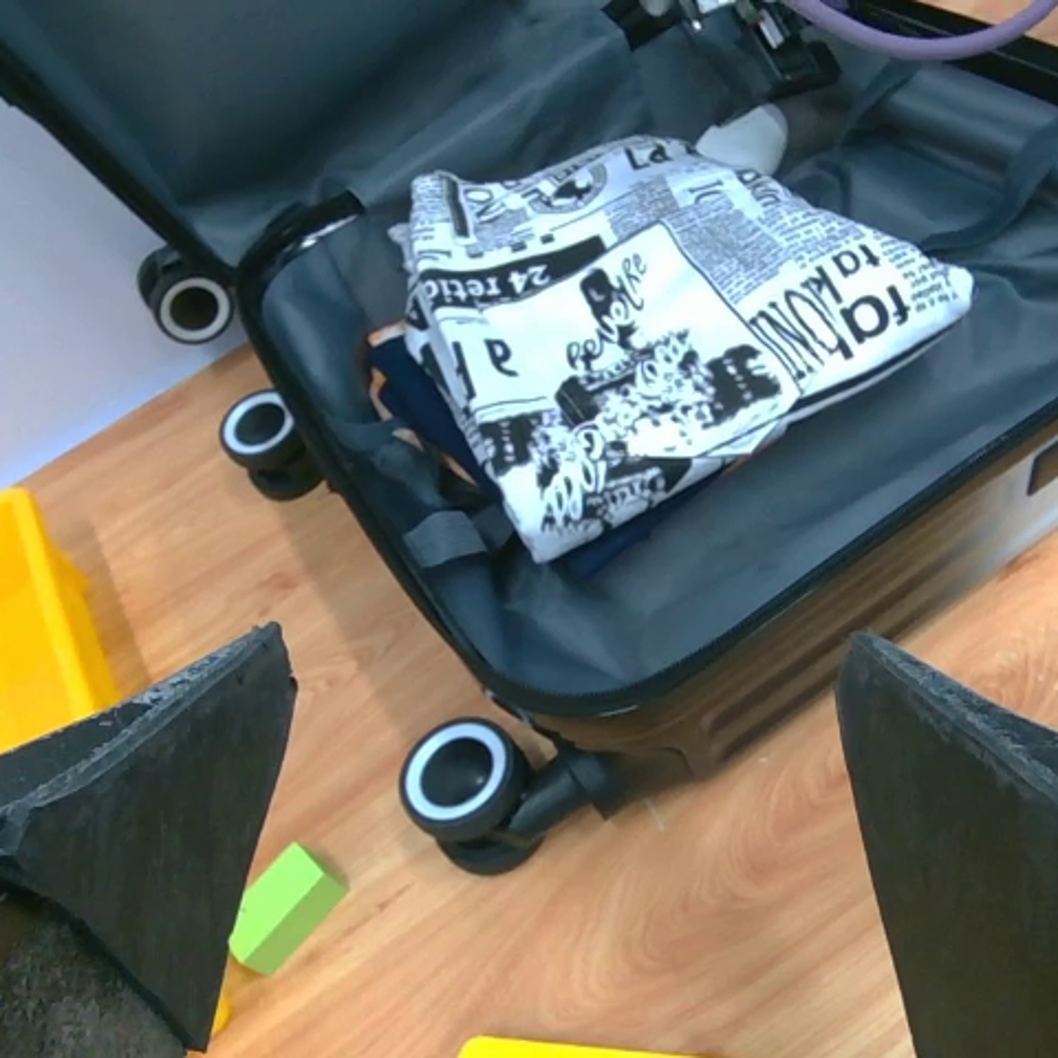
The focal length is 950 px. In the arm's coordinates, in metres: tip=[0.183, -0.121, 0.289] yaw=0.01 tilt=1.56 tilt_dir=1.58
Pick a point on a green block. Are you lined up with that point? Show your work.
Green block: at (292, 893)
Going straight down, the gripper lands at: (776, 1026)
Gap right in the image ≈ -0.204 m
Gap up in the image ≈ 0.060 m
Image right, in the arm's axes = (cos(yaw), sin(yaw)) = (cos(0.01), sin(0.01)) = (1.000, 0.010)
Image up, in the arm's axes = (-sin(yaw), cos(yaw)) = (-0.010, 1.000)
Move = gap right × image right + gap up × image up = -0.204 × (1.000, 0.010) + 0.060 × (-0.010, 1.000) = (-0.205, 0.058) m
Goal = tip + move = (0.183, -0.121) + (-0.205, 0.058) = (-0.022, -0.063) m
Length of the move = √((-0.205)² + 0.058²) = 0.213 m
Lined up (within 0.02 m)? 0.213 ≥ 0.02, so no
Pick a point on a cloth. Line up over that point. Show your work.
Cloth: at (655, 309)
Going straight down, the gripper lands at: (776, 1026)
Gap right in the image ≈ -0.007 m
Gap up in the image ≈ 0.301 m
Image right, in the arm's axes = (cos(yaw), sin(yaw)) = (cos(0.01), sin(0.01)) = (1.000, 0.010)
Image up, in the arm's axes = (-sin(yaw), cos(yaw)) = (-0.010, 1.000)
Move = gap right × image right + gap up × image up = -0.007 × (1.000, 0.010) + 0.301 × (-0.010, 1.000) = (-0.010, 0.301) m
Goal = tip + move = (0.183, -0.121) + (-0.010, 0.301) = (0.173, 0.180) m
Length of the move = √((-0.010)² + 0.301²) = 0.301 m
Lined up before the move (within 0.02 m)? 0.301 ≥ 0.02, so no
